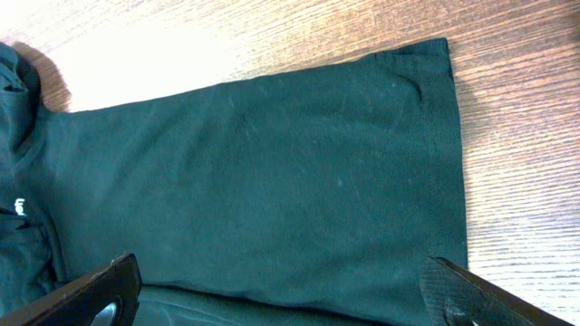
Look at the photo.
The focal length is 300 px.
[request] Guess how far the surface at 379,144 is from the lens. Measure in millimetres. Tell me briefly.
[reply] The surface at 379,144 sits about 194 millimeters away.
[request] The surface at 360,211 is how far from the camera (millimetres)? Tell me briefly.
[reply] Maybe 198 millimeters.
[request] Depth to the surface at 488,30, please. Measure in millimetres. Tell me briefly.
[reply] Maybe 173 millimeters.
[request] How far does the surface at 442,23 lie from the point of view of this shot (millimetres)? Tell me briefly.
[reply] Roughly 182 millimeters from the viewpoint.
[request] How far from the camera would you say the surface at 32,287 is (millimetres)? Tell me briefly.
[reply] About 313 millimeters.
[request] I'd like to know the distance between the surface at 442,23 and the surface at 490,170. Measure in millimetres. Tell me briefly.
[reply] Close to 95 millimeters.
[request] Is the surface at 408,224 in excess of 100 millimeters from the lens? (yes/no)
[reply] yes
[request] Tell me the distance from the viewpoint to the surface at 490,170. Measure in millimetres. Tell me briefly.
[reply] Depth: 173 millimeters.
